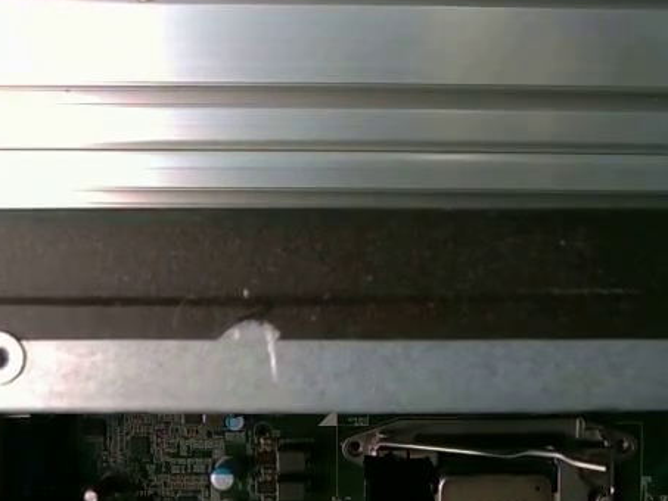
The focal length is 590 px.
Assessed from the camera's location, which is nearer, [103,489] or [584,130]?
[103,489]

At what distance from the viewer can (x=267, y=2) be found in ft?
0.735

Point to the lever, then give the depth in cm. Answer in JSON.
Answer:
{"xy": [481, 451], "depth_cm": 19.6}

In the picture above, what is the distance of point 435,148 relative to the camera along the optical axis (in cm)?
22.9

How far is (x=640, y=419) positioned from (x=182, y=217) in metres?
0.200

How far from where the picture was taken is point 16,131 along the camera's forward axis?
232 millimetres

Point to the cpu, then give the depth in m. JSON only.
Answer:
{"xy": [496, 497], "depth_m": 0.192}

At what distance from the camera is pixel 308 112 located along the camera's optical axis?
0.753ft

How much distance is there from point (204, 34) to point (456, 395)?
208 millimetres

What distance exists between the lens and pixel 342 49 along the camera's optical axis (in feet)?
0.741

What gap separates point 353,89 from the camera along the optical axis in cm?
22.8

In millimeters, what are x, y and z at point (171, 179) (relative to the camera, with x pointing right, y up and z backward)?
(-64, 28, -233)

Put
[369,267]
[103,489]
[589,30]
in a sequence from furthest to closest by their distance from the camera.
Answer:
[589,30] → [103,489] → [369,267]

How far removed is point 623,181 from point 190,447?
0.623ft

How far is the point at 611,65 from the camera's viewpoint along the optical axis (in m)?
0.222

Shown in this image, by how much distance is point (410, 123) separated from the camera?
9.00 inches

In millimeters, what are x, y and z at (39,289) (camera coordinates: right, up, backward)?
(-26, -3, -52)

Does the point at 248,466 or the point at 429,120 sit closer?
the point at 248,466

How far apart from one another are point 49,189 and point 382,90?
137mm
